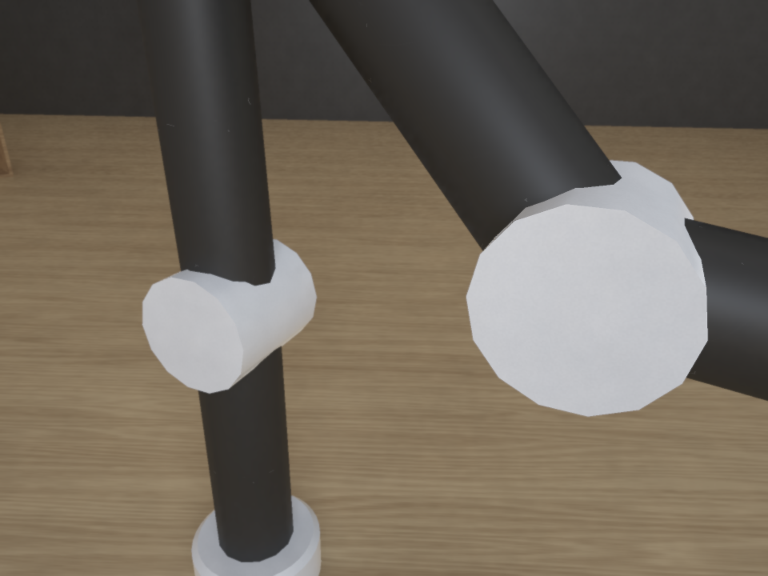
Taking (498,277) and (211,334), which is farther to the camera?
(211,334)

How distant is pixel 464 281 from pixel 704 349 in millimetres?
695

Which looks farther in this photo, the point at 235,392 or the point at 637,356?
the point at 235,392

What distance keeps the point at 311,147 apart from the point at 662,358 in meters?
1.812

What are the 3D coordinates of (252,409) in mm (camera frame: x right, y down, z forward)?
(-71, 66, 307)

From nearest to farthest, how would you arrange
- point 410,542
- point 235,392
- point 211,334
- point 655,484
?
point 211,334 → point 235,392 → point 410,542 → point 655,484

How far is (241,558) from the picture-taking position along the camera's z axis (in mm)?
348

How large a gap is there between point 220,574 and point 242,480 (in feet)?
0.222

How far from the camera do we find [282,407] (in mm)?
326

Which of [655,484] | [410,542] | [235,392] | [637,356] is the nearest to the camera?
[637,356]

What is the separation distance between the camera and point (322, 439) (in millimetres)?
511

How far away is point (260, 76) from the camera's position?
2.417 m

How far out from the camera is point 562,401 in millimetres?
165

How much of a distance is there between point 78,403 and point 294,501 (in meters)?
0.287

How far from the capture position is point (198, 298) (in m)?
0.266

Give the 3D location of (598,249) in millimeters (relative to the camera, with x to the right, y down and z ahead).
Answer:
(55, -10, 145)

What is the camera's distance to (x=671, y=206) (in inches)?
6.49

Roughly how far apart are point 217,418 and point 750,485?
433 millimetres

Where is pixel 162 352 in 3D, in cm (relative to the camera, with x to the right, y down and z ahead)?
(-11.4, 3.3, 29.1)

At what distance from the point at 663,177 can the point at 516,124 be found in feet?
5.163

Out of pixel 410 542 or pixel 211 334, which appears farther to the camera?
pixel 410 542

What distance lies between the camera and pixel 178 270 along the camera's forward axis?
87.2cm

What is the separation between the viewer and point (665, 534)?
0.419 meters
